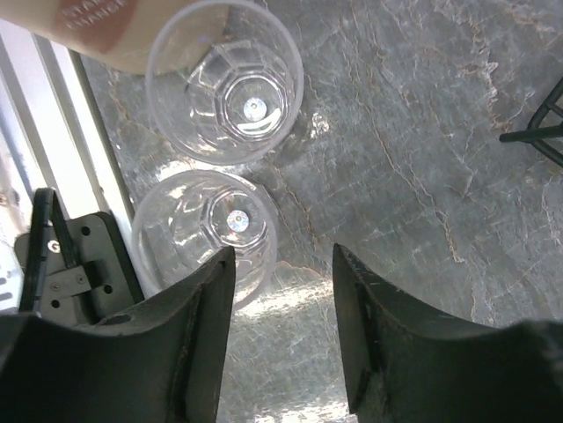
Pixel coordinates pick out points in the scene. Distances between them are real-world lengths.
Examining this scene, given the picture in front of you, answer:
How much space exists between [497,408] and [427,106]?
0.606 feet

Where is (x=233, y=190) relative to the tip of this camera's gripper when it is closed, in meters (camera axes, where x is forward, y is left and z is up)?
(0.065, 0.031, 0.033)

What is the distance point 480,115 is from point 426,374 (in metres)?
0.183

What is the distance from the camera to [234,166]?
0.212m

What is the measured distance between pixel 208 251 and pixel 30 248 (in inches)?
4.68

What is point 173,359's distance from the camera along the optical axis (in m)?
0.071

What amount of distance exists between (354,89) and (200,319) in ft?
0.519

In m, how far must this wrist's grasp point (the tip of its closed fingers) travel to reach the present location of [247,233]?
0.072

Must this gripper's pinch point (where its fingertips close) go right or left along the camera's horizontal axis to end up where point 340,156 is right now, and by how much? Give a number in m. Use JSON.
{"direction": "right", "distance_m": 0.034}

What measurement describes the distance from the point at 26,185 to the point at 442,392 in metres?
0.264

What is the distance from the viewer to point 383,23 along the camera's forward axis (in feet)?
0.627

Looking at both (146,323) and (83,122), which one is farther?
(83,122)

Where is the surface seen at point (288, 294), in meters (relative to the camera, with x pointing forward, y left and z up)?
(0.221, -0.001, -0.053)

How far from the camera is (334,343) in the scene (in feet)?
0.730

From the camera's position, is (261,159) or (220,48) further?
(261,159)

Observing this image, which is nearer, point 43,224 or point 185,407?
point 185,407

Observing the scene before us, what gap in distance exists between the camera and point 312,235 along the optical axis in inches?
8.40

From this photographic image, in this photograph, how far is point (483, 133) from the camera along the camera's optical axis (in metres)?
0.194

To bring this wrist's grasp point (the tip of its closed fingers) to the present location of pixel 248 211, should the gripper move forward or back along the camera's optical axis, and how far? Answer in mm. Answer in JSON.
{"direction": "forward", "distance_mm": 66}

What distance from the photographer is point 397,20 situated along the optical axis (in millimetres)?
190

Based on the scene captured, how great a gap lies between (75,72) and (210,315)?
0.194 meters

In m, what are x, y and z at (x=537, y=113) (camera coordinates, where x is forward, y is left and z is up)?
(0.176, -0.129, 0.051)

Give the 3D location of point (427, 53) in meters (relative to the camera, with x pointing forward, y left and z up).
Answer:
(0.191, -0.079, 0.089)

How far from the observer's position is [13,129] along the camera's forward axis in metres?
0.220

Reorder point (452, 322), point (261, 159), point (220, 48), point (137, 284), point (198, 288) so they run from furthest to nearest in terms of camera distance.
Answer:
point (137, 284), point (261, 159), point (220, 48), point (198, 288), point (452, 322)

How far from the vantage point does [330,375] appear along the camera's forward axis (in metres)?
0.226

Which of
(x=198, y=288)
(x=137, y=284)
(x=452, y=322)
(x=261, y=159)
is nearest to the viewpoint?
(x=452, y=322)
